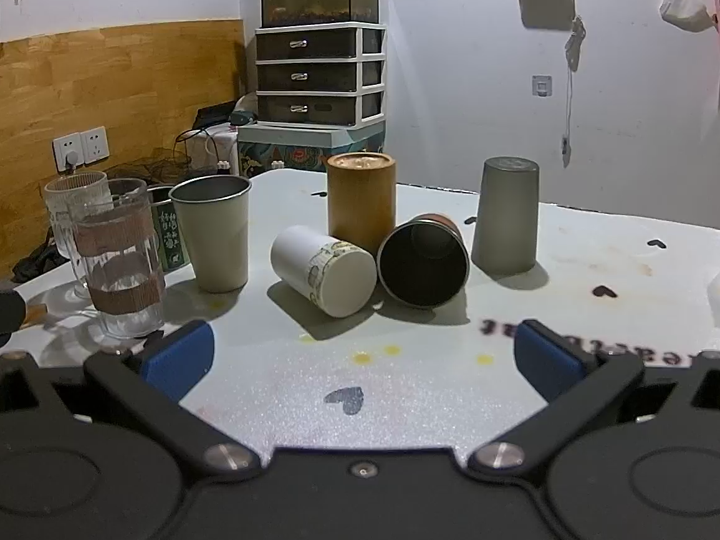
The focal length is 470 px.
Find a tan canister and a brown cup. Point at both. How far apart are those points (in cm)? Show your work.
Tan canister: pixel (361, 201), depth ≈ 44.8 cm
Brown cup: pixel (424, 260), depth ≈ 41.6 cm
Difference in the image plane ≈ 7.8 cm
Depth difference = 44.8 − 41.6 = 3.2 cm
Straight-line distance = √(difference in the image plane² + depth difference²) = √(7.8² + 3.2²) = 8.4 cm
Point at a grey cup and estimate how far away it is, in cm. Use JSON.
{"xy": [505, 216], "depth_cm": 47.1}
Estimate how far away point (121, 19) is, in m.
1.095
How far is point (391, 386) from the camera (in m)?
0.326
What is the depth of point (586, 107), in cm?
113.5
